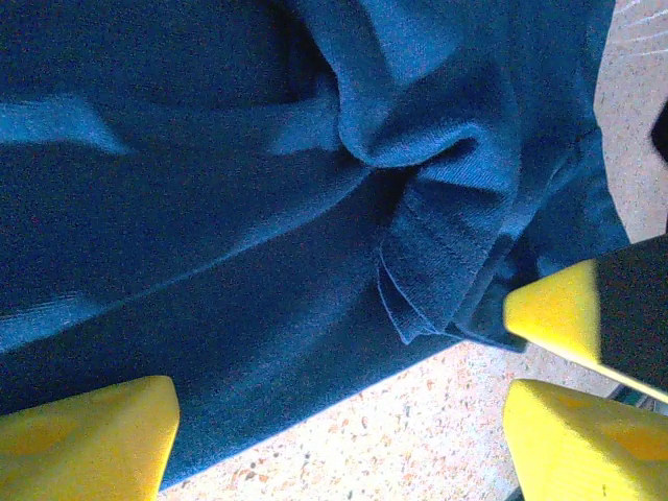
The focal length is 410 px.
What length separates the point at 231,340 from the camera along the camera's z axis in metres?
0.112

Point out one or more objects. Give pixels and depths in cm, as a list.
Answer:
- cloth (208, 240): 10.4 cm
- hem (434, 262): 11.8 cm

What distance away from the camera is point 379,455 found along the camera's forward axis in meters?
0.170

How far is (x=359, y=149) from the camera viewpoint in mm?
115

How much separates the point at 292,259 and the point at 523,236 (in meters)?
0.142

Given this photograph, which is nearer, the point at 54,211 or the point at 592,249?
the point at 54,211

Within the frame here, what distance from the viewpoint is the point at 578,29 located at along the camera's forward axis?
0.217 meters

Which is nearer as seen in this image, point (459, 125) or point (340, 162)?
point (459, 125)

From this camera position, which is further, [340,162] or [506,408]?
[340,162]

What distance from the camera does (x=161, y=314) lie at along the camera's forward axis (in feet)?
0.329

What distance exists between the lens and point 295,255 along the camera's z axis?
0.124 metres

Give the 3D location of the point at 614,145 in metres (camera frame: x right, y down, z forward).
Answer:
(0.206, -0.077, 0.295)

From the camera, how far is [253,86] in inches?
4.25

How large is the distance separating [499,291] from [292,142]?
0.132 m

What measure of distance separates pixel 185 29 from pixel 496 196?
3.53 inches

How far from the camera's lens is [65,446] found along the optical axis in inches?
2.48

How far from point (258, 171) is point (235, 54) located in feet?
0.099

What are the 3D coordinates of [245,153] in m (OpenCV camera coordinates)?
(-0.023, -0.025, 0.107)
